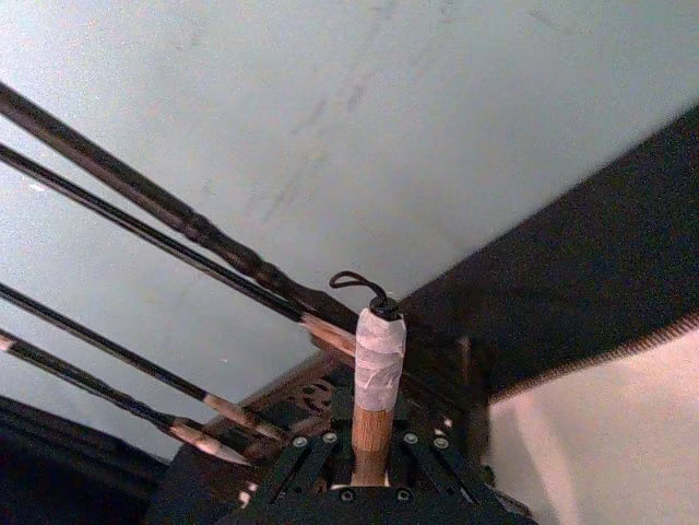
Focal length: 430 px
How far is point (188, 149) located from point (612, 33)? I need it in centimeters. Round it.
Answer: Approx. 32 cm
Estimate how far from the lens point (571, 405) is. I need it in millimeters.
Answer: Approx. 220 mm
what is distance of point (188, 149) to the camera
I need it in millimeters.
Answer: Approx. 368 mm
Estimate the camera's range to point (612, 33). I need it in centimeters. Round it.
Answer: Approx. 25 cm
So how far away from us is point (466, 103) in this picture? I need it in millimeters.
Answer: Approx. 297 mm
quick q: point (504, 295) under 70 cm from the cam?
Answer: Yes
